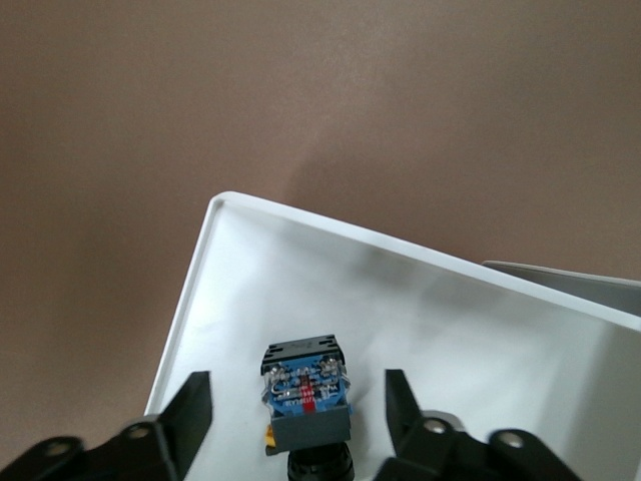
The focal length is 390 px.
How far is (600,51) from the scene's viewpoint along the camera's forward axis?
0.267 metres

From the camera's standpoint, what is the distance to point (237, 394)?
0.181m

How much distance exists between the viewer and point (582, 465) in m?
0.167

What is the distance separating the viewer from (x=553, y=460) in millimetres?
94

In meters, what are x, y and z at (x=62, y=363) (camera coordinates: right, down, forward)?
(-0.175, 0.082, 0.259)

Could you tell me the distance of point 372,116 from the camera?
10.32 inches

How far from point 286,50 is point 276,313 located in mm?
177

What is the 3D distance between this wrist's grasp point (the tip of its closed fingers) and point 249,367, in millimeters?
29

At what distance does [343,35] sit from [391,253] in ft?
0.537

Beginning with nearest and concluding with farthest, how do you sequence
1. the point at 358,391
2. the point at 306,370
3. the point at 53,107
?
1. the point at 306,370
2. the point at 358,391
3. the point at 53,107

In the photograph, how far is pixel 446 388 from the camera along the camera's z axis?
0.629ft

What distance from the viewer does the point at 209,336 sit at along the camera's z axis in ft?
0.582

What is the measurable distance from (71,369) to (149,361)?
53 mm

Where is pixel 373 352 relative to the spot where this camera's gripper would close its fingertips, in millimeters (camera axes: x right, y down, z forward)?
(36, -5, 28)

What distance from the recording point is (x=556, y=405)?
0.182 m

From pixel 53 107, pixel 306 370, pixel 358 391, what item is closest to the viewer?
pixel 306 370

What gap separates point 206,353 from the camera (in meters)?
0.177

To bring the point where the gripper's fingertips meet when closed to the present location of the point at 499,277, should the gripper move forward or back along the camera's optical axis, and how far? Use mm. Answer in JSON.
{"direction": "back", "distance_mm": 37}

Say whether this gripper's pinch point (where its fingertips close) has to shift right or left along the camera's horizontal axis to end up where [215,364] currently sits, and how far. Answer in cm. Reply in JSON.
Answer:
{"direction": "left", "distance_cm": 3.9}

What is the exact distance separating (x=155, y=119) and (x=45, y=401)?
204 millimetres

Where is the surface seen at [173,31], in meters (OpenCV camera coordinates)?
(-0.099, -0.139, 0.254)

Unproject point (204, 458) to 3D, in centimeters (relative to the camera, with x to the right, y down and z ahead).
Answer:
(-5.7, 10.4, 18.5)

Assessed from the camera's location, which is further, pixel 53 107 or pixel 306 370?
pixel 53 107

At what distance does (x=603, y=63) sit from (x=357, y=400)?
28.1 centimetres

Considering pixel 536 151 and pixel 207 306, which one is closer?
pixel 207 306

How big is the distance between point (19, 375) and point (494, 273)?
302mm

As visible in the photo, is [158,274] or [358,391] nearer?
[358,391]
